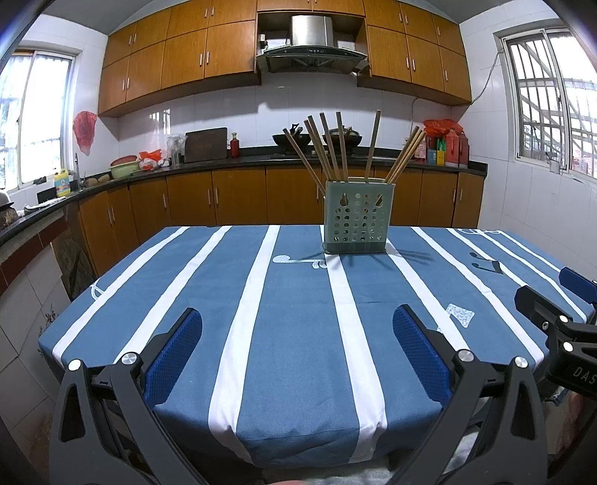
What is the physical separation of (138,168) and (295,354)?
7.580ft

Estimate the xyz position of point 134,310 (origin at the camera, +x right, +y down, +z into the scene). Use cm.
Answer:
(-24.2, 10.1, 26.7)

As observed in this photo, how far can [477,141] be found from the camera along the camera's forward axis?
1.547m

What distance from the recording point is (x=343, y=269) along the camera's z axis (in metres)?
0.397

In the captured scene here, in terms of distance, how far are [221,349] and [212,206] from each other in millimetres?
1489

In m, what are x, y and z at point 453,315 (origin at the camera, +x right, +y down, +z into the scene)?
(0.222, 0.104, 0.261)

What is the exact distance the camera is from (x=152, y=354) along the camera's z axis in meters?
0.071

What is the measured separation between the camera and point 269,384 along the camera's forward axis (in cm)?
19.0

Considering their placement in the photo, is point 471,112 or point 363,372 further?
point 471,112

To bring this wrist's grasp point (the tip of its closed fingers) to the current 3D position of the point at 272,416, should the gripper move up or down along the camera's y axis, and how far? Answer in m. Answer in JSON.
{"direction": "down", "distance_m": 0.116}

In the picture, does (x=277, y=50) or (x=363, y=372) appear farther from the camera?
(x=277, y=50)

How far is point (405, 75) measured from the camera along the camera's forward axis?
140.1 centimetres

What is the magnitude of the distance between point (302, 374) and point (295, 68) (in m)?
2.172

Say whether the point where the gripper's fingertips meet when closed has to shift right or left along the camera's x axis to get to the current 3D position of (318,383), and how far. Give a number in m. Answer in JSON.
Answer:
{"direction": "right", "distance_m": 0.020}

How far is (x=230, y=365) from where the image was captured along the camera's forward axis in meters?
0.209

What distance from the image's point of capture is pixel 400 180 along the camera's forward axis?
5.112 feet

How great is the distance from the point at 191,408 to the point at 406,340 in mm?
190

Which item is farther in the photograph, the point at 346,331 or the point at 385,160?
the point at 385,160

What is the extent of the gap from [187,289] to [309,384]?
243 millimetres

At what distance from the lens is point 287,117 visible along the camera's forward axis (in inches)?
73.41

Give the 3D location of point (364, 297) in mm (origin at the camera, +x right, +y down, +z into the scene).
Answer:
(97, 80, 320)

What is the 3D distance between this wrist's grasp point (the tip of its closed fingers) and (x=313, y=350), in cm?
13.3

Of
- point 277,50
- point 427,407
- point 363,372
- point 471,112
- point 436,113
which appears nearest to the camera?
point 427,407

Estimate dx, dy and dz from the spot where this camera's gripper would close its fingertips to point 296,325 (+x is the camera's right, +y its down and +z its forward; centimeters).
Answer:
(-0.2, 6.6, 13.9)

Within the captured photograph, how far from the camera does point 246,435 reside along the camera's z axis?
138mm

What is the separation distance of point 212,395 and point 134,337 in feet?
0.460

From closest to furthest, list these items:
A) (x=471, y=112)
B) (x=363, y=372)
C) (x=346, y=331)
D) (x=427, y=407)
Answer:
(x=427, y=407)
(x=363, y=372)
(x=346, y=331)
(x=471, y=112)
